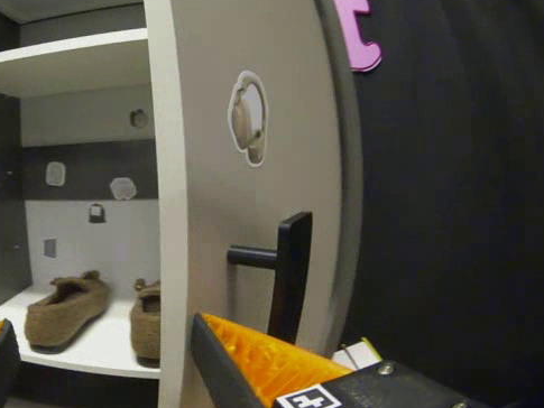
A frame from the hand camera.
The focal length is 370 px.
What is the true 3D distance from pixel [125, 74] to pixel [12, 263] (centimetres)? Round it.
49

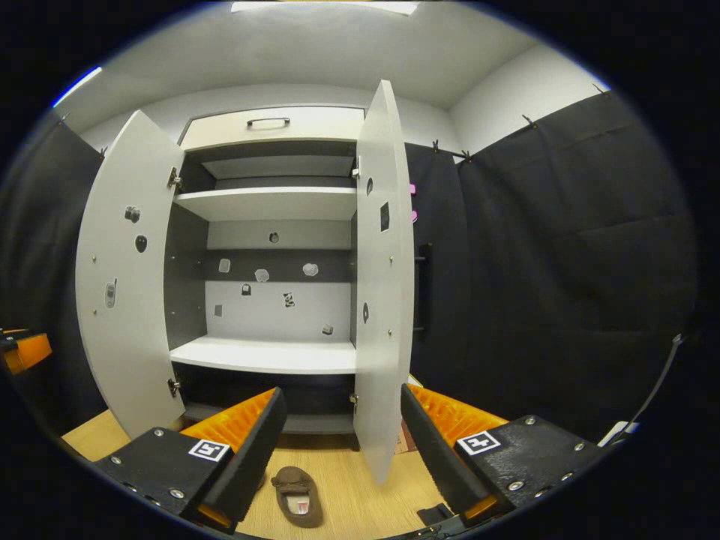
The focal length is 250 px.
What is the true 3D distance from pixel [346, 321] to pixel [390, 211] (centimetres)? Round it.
64

